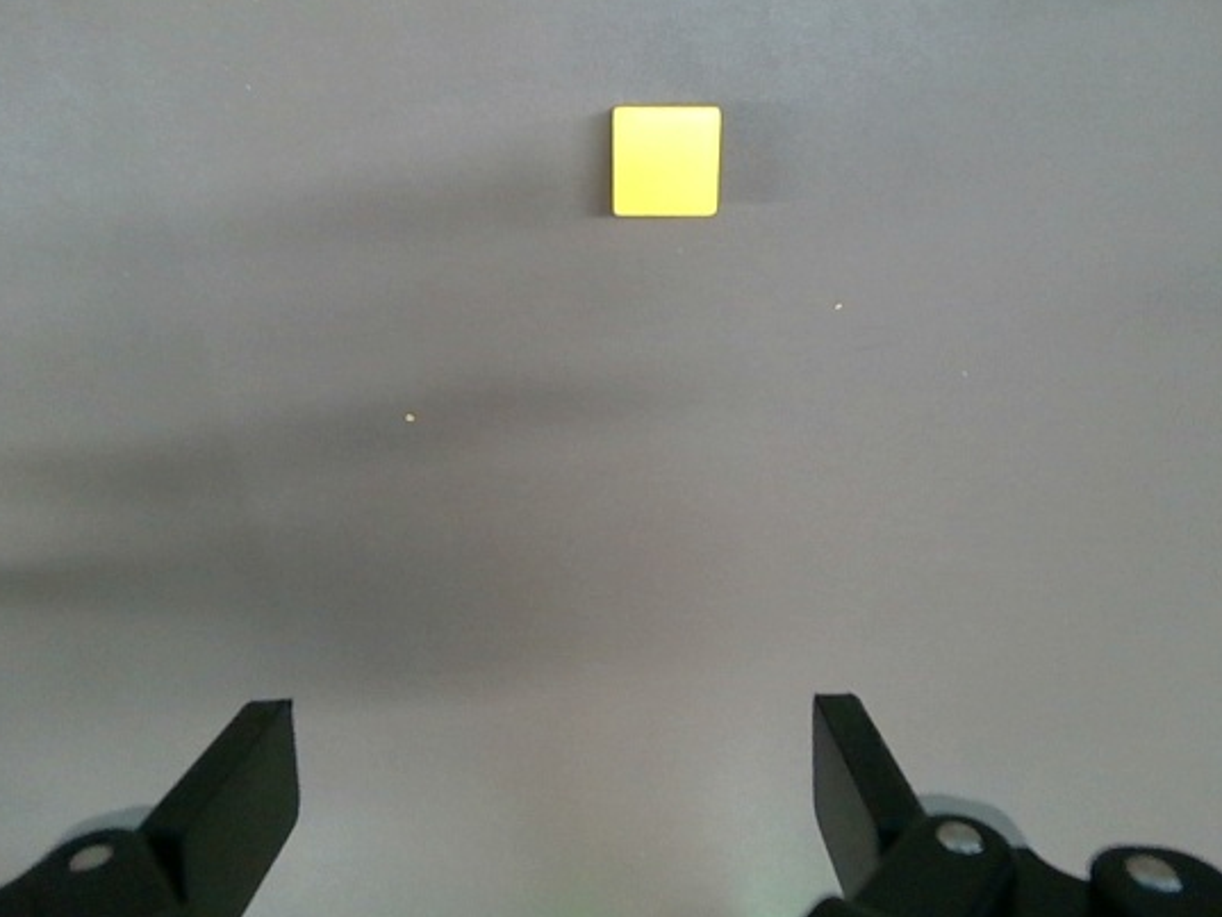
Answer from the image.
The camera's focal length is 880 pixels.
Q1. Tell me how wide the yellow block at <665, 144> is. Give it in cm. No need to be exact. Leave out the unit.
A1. 5

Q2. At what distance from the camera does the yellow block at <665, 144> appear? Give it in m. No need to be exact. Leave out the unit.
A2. 0.40

